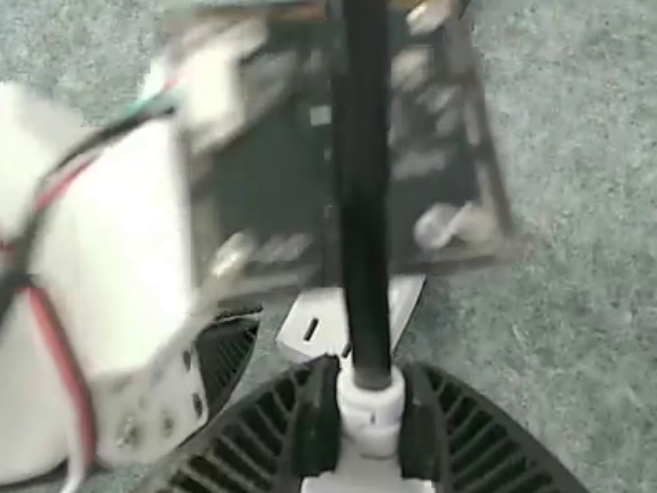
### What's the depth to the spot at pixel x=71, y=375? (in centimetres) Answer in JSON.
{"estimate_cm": 11.9}

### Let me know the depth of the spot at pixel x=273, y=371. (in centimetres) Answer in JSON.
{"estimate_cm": 23.4}

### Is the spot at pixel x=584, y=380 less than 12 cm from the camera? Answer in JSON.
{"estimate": false}

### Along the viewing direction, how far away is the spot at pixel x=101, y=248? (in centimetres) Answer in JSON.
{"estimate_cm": 11.8}

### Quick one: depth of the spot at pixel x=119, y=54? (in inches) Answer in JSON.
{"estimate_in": 11.5}

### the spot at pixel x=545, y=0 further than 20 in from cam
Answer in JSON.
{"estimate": false}

